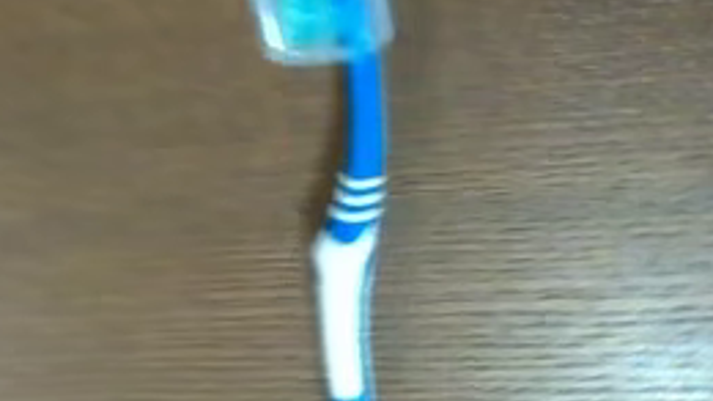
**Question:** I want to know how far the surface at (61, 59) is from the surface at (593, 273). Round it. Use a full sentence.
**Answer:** distance from the surface at (61, 59) to the surface at (593, 273) is roughly 12 centimeters

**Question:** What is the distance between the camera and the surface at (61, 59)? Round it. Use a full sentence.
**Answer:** The camera is separated from the surface at (61, 59) by 18 centimeters.

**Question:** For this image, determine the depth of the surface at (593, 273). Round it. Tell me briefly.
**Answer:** The surface at (593, 273) sits 19 centimeters from the camera.

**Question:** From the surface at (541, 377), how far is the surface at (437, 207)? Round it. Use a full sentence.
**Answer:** The real-world distance between the surface at (541, 377) and the surface at (437, 207) is approximately 5 centimeters.

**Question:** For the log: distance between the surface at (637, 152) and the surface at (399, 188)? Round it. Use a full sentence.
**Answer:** The direct distance between the surface at (637, 152) and the surface at (399, 188) works out to 5 centimeters.

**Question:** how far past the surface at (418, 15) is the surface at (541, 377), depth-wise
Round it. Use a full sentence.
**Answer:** The depth of the surface at (541, 377) exceeds that of the surface at (418, 15) by 3 centimeters.

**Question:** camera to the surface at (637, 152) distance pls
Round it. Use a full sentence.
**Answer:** By my estimate, the surface at (637, 152) is 18 centimeters from the camera.

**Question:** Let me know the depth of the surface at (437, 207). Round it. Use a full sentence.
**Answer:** The surface at (437, 207) lies at roughly 19 centimeters from the camera.

